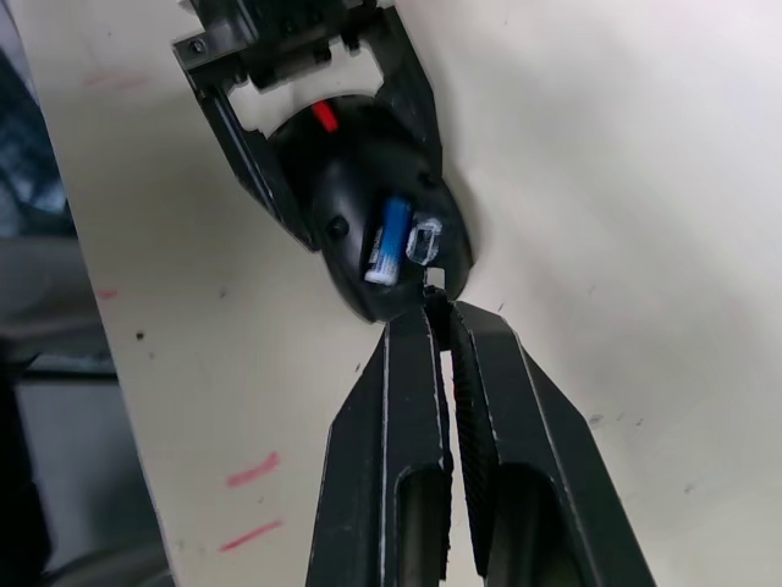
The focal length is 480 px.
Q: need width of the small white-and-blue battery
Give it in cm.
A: 1.1 cm
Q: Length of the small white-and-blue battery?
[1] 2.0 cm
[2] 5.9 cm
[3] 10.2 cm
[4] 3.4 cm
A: [4] 3.4 cm
